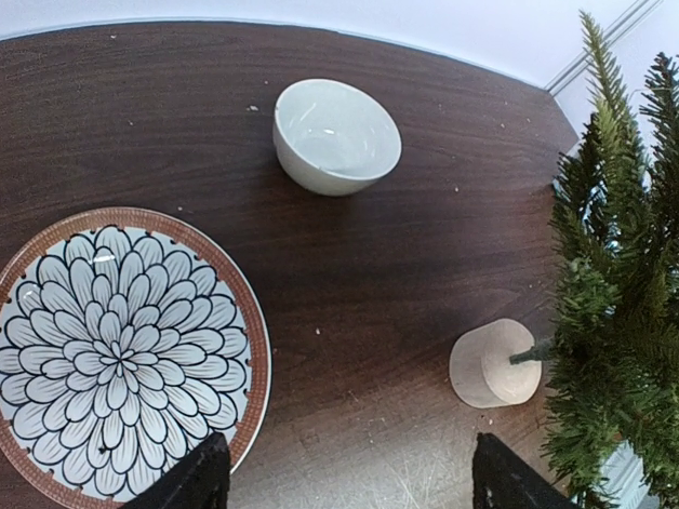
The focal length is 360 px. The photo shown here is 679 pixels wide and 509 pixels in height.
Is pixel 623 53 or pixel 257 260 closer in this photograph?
pixel 257 260

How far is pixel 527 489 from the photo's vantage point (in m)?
0.059

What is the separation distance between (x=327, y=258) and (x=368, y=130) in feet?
0.431

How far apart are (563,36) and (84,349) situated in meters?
0.944

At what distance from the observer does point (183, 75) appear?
33.9 centimetres

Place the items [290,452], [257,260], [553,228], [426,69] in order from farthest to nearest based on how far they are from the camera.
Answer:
1. [426,69]
2. [553,228]
3. [257,260]
4. [290,452]

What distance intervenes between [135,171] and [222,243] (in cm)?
10.5

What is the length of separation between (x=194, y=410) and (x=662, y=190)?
1.009 feet

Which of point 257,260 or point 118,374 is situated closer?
point 118,374

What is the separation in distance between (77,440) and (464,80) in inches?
27.18

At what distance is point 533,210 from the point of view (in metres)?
0.475

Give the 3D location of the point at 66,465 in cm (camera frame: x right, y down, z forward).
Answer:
(-17.4, 13.1, 15.8)

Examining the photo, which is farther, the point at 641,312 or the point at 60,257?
the point at 60,257

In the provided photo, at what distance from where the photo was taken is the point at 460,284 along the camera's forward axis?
36.1 cm

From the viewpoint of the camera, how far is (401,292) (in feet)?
1.082

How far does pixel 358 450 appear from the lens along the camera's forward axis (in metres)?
0.256

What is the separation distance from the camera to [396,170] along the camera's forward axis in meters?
0.392

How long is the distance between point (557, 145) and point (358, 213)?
526 mm

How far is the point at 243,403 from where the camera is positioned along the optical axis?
0.216 metres

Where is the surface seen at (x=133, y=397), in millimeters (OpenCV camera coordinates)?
(-139, 94, 204)

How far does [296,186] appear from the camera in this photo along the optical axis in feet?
1.095

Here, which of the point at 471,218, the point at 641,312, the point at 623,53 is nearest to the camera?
the point at 641,312

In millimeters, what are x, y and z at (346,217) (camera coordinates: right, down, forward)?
(7, -34, 341)
